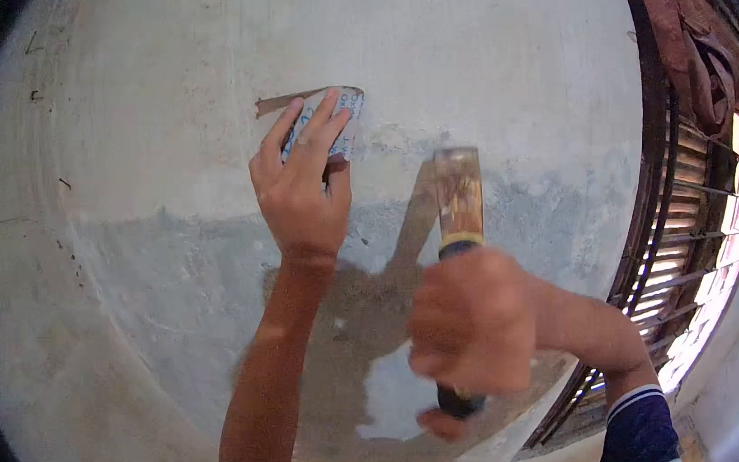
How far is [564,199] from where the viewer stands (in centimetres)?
24.0

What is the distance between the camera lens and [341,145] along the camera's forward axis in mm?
220

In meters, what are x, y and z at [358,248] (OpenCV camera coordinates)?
(-0.011, 0.018, 0.281)

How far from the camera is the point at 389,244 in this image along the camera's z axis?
27.6 cm

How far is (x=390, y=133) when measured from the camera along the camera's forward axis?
0.235 metres

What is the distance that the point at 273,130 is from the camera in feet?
0.691

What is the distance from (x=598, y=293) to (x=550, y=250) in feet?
0.433

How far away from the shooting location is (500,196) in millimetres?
247

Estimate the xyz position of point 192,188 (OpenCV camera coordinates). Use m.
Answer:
(-0.204, -0.049, 0.270)

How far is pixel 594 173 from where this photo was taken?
22.3cm

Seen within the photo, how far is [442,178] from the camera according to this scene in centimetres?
20.5

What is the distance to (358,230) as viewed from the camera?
0.274m

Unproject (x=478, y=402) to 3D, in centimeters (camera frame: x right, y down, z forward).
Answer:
(5.7, 9.2, 12.0)
